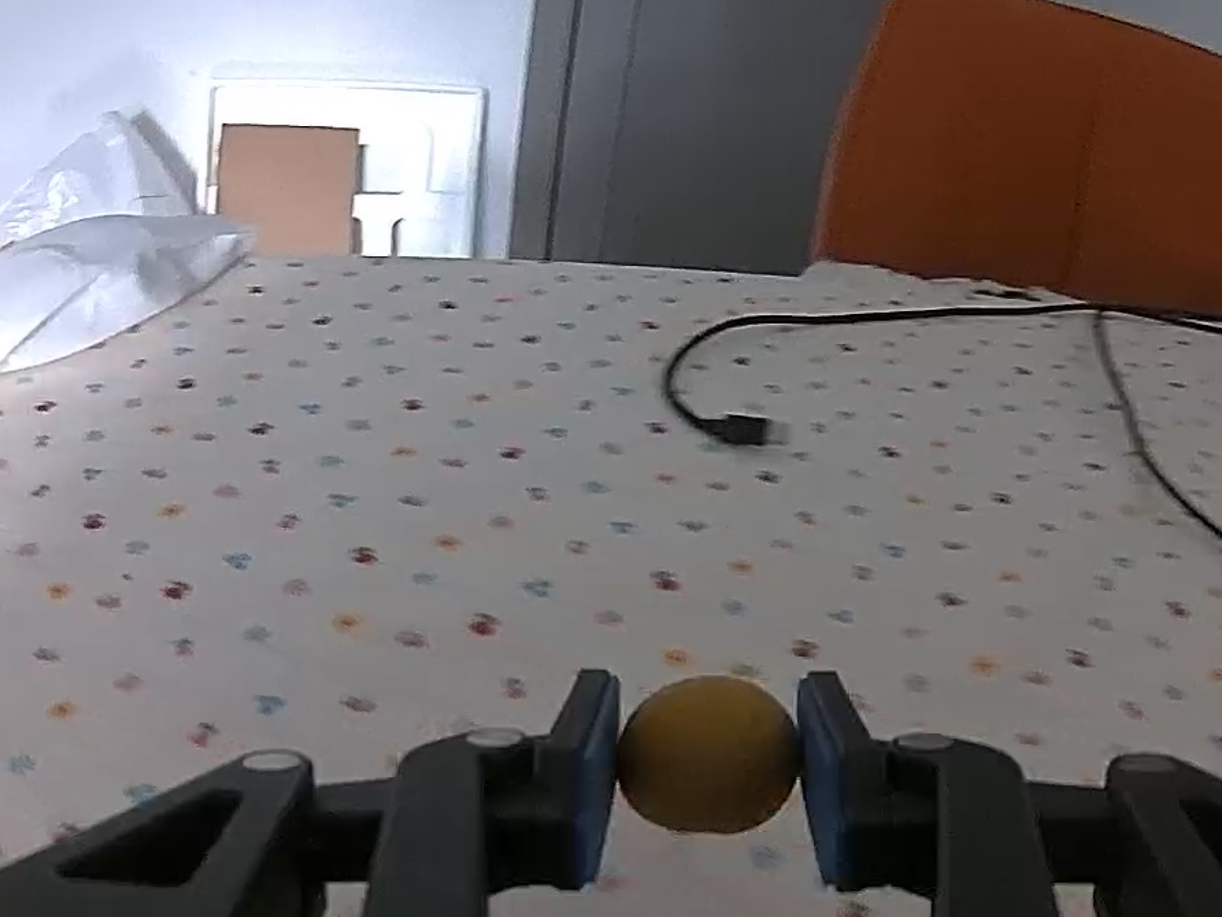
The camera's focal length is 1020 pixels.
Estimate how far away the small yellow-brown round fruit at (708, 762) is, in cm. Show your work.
True span ≈ 2.2 cm
Opposite edges: (708, 676), (708, 834)
Apparent span = 834 - 676 = 158 px
Distance from the camera = focal length * true span / apparent span = 1020 * 2.2 / 158 = 14.2 cm
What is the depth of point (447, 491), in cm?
32.3
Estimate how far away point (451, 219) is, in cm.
166.7
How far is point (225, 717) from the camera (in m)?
0.23
